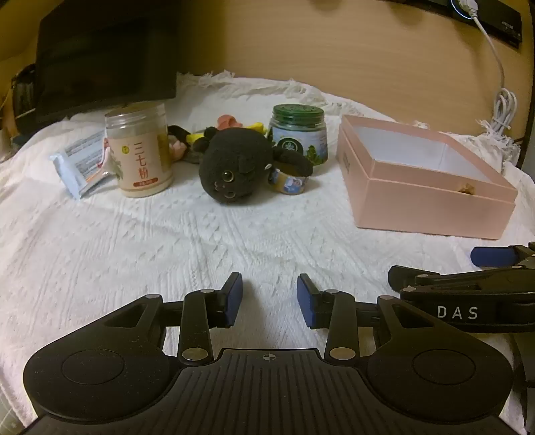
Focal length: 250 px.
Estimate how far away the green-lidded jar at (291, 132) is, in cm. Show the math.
Real size ≈ 7.2 cm
Edges: (268, 129), (326, 137)
Apparent size = √((326 - 268)² + (137 - 129)²) = 59 px
Depth = focal length × real size / apparent size = 250 × 7.2 / 59 = 30.5 cm
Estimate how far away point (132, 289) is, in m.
0.160
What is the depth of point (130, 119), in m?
0.213
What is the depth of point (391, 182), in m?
0.197
